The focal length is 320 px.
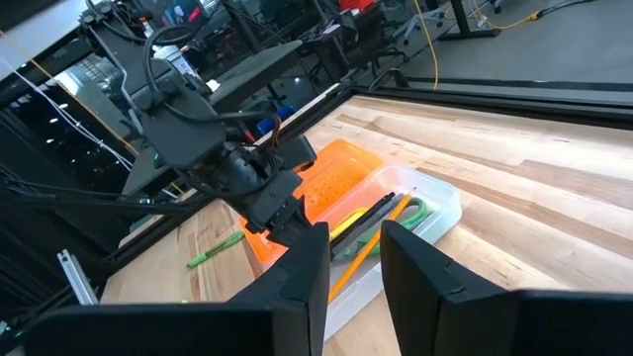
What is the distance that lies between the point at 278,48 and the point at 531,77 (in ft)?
5.879

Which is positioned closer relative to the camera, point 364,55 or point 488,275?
point 488,275

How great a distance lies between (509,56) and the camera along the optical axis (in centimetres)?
249.0

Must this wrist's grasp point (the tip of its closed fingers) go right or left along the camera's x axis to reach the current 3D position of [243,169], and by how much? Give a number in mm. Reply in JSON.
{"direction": "left", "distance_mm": 90}

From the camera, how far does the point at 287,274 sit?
0.068m

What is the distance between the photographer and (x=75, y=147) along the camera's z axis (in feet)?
10.846

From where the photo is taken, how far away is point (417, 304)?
0.070 metres

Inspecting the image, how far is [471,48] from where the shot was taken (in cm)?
299.0

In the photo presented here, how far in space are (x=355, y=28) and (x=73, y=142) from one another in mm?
3068

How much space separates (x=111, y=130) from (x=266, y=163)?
3.871 m

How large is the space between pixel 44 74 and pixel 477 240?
13.857 feet

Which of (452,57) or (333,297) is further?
(452,57)

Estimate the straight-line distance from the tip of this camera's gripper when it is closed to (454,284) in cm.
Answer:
4.9

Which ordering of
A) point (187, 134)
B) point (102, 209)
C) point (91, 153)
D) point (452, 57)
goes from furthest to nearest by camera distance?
1. point (91, 153)
2. point (452, 57)
3. point (102, 209)
4. point (187, 134)

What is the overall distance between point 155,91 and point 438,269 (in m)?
0.269

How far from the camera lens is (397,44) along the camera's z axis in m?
3.670

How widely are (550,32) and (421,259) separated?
3.211 metres

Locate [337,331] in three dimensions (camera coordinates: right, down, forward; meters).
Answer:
(0.015, 0.150, 0.311)

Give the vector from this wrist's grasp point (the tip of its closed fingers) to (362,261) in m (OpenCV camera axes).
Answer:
(0.034, 0.075, 0.249)

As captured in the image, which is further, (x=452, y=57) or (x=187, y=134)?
(x=452, y=57)

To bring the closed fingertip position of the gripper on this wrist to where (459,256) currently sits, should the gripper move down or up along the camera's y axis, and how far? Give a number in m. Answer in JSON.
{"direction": "down", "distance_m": 0.057}

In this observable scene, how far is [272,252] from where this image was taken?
0.427 m

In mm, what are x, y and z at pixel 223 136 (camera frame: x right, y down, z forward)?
(-84, -35, 270)

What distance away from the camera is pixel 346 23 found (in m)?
2.401

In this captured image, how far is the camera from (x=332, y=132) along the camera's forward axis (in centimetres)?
71.0

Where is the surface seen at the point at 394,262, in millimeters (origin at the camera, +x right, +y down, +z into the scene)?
(19, 22, 84)

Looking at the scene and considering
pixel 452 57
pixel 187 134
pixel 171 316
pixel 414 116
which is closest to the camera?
pixel 171 316
